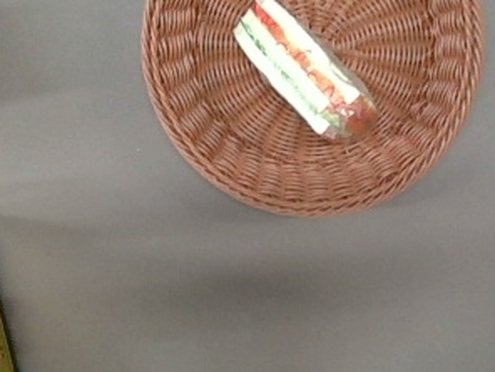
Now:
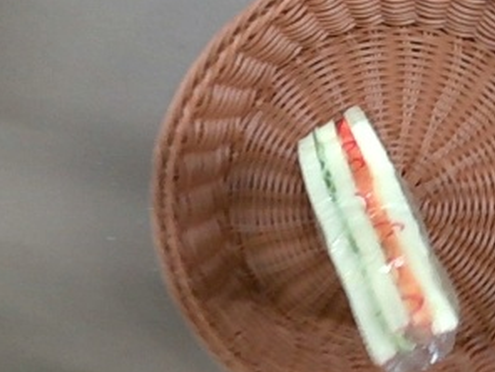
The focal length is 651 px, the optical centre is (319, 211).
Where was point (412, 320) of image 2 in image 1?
[331, 101]
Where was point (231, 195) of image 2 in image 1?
[205, 86]
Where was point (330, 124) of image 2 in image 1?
[249, 11]
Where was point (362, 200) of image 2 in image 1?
[281, 46]
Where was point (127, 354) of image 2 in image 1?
[179, 227]
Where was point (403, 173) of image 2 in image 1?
[310, 26]
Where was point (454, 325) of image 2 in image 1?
[358, 94]
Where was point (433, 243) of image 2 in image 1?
[349, 67]
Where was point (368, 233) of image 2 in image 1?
[291, 63]
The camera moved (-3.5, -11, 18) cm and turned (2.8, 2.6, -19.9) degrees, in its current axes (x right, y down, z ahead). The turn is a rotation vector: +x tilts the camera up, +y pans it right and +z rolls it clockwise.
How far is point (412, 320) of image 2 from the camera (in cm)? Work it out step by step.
In image 1: (331, 101)
Lens distortion: small
With the camera's turn undone = (331, 101) rotated by (-2.8, -2.6, 19.9) degrees = (333, 138)
Shift in y = 138 − 320 = -182 px
Pixels from centre = 138 − 211 = -73 px
Depth = (focal length × move down − pixels from centre × move ahead) ÷ shift = (651 × (-11) − (-73) × 18) ÷ (-182) = (-7161 − (-1314)) ÷ (-182) = -5847 ÷ (-182) = 32.1 cm
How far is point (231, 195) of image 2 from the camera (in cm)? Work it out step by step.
In image 1: (205, 86)
Lens distortion: small
With the camera's turn undone = (205, 86) rotated by (-2.8, -2.6, 19.9) degrees = (220, 81)
Shift in y = 81 − 195 = -114 px
Pixels from centre = 81 − 211 = -130 px
Depth = (focal length × move down − pixels from centre × move ahead) ÷ shift = (651 × (-11) − (-130) × 18) ÷ (-114) = (-7161 − (-2340)) ÷ (-114) = -4821 ÷ (-114) = 42.3 cm
